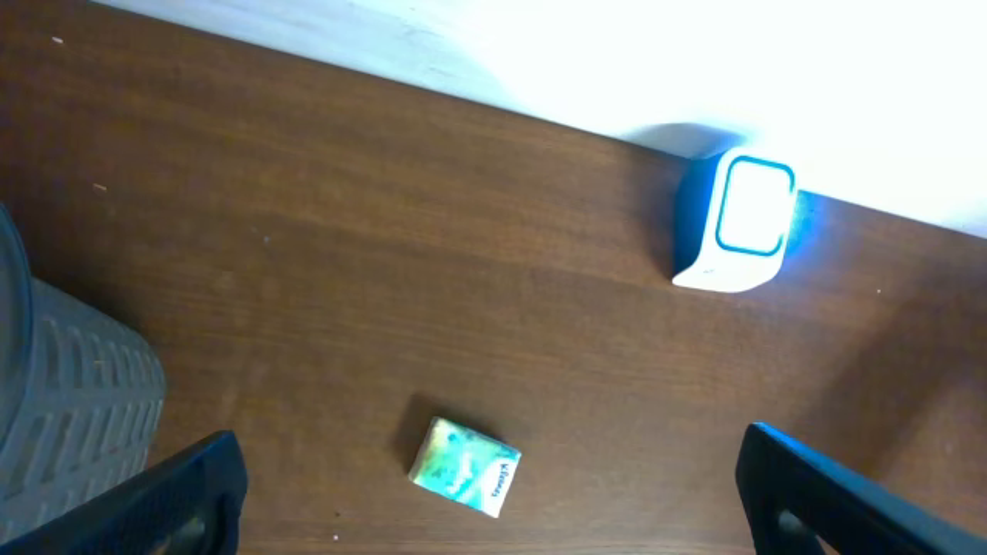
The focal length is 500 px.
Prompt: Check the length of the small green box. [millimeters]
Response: 77 millimeters

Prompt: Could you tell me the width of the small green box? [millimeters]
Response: 54 millimeters

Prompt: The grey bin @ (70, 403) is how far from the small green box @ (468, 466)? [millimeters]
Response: 257 millimeters

